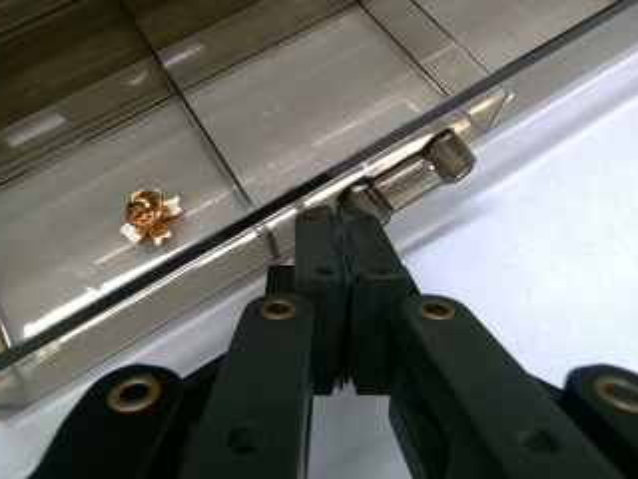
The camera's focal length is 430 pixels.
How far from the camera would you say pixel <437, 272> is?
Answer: 4.5 inches
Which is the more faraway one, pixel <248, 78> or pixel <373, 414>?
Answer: pixel <248, 78>
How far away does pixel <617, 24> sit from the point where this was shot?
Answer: 4.8 inches
